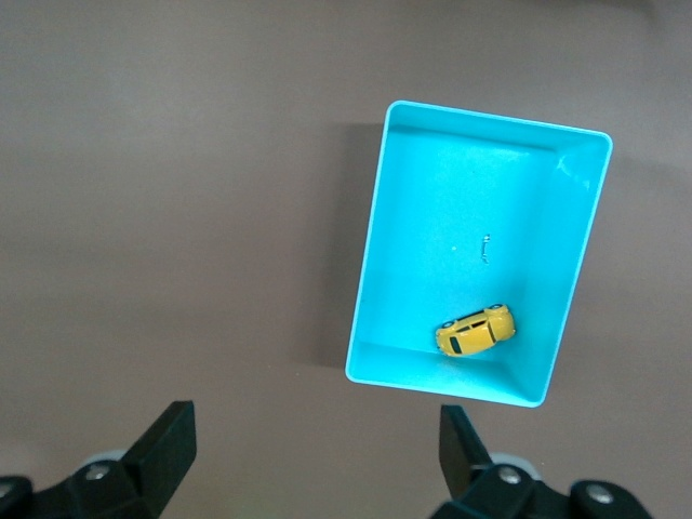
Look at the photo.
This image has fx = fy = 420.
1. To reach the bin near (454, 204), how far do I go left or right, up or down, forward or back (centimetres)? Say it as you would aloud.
Right: sixteen centimetres, up: nine centimetres, forward: forty centimetres.
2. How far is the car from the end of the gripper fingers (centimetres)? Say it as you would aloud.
Forty-three centimetres.
